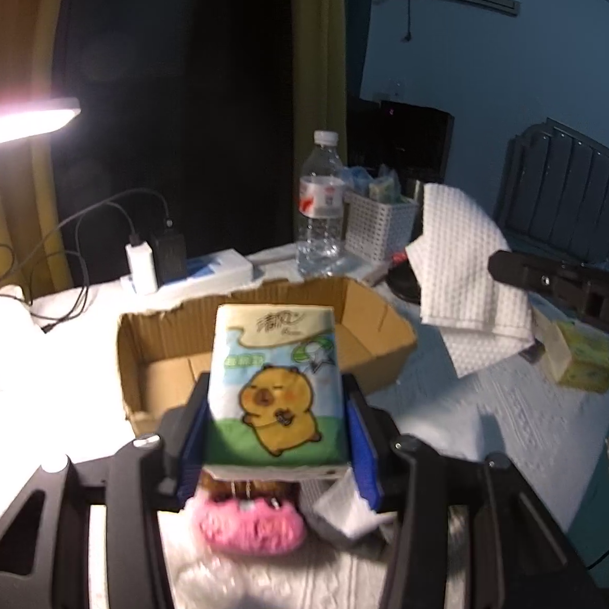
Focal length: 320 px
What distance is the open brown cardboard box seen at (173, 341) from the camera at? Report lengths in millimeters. 314
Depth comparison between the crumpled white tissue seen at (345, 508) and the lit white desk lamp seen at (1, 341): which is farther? lit white desk lamp
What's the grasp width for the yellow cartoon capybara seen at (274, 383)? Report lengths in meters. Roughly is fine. 0.02
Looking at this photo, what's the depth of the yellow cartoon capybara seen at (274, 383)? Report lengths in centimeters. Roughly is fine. 10
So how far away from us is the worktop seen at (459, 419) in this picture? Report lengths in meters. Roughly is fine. 0.27
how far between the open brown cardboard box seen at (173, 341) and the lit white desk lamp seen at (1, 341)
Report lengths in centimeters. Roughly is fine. 22
